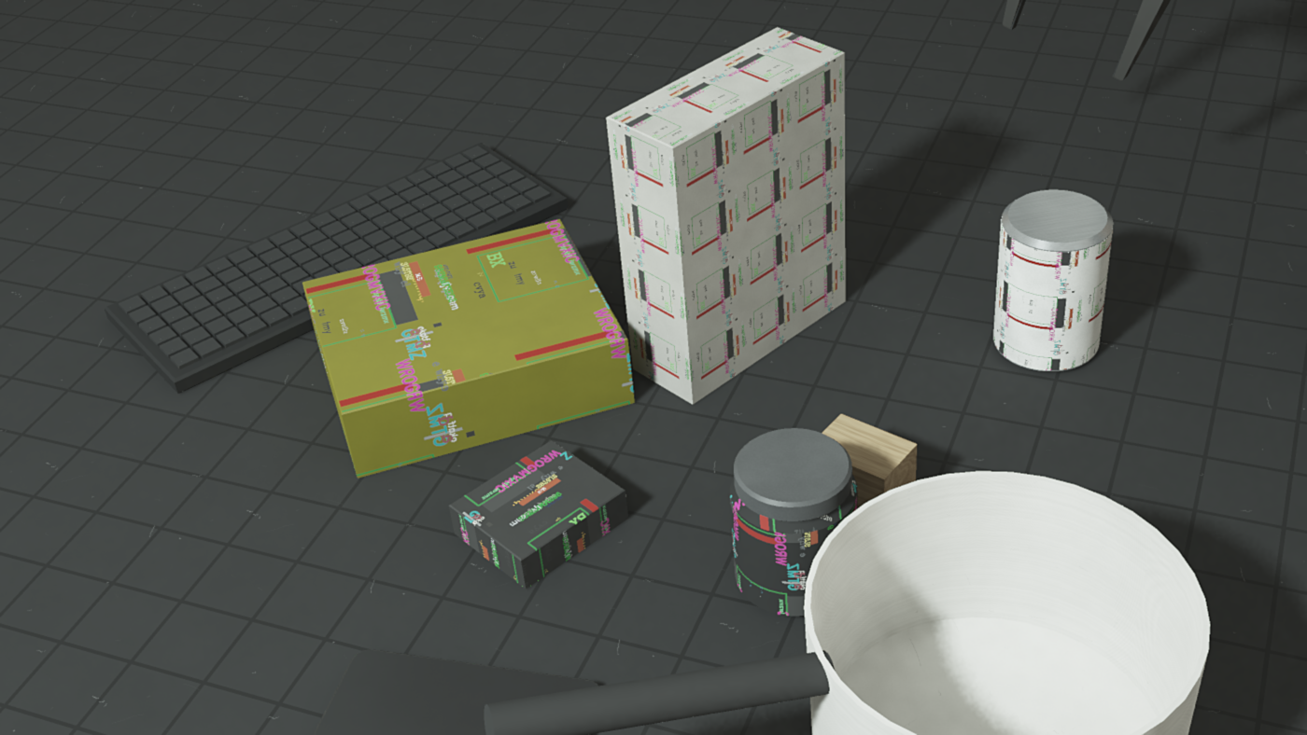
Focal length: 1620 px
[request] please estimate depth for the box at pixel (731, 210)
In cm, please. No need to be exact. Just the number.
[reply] 108
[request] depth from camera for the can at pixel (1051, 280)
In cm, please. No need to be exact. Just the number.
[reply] 109
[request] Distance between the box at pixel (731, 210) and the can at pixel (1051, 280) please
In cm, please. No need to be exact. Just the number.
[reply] 22
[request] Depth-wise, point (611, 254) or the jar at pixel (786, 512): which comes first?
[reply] jar at pixel (786, 512)
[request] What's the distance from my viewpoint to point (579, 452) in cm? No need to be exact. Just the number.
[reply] 111
